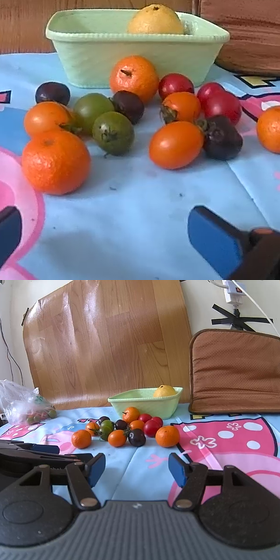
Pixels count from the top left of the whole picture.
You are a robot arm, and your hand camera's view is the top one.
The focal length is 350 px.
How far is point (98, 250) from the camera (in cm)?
16.1
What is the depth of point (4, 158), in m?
0.221
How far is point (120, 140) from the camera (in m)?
0.218
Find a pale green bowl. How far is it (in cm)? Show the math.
Position in the image: (87, 54)
Endpoints: (55, 48), (220, 48)
Span in the image = 220 − 55 = 165 px
Real span ≈ 14.8 cm
Depth = focal length × real span ÷ span in the image = 350 × 14.8 ÷ 165 = 31.4 cm
